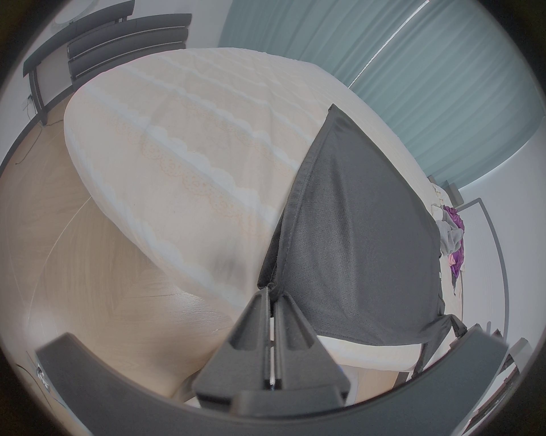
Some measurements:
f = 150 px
Relative to the camera, pixel 347,249 is deeper than pixel 141,205 by 0.053 m.
Relative to the camera, pixel 182,315 is deeper than pixel 329,193 by 0.212 m.
Relative to the camera, pixel 347,143 is deeper than pixel 209,234 by 0.130 m.
The range from the camera to pixel 258,277 is 0.109 m.
The estimated distance from pixel 209,234 to pixel 347,143 is 0.273 m.
Measured point to point, pixel 329,193 and pixel 347,249 are 0.068 m apart.
